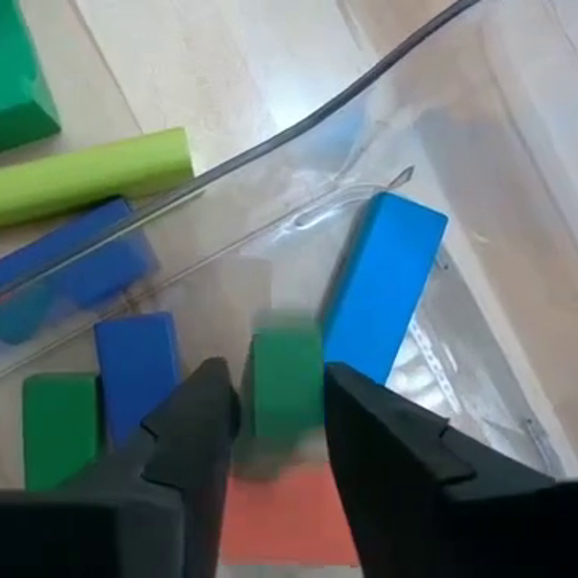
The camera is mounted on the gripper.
Relative to the blue bar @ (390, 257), which way, left or right in the camera view, is the gripper's sideways misalignment?
Answer: left
If this photo were flipped upside down, would the green block @ (58, 394) appear above the blue bar?
Answer: yes
Told to pick the object farther left in the photo, which should the robot choose: the green block @ (58, 394) or the blue bar?
Answer: the green block
If the green block @ (58, 394) slid straight toward the gripper, which way would it move across this image, right or left?
Answer: right
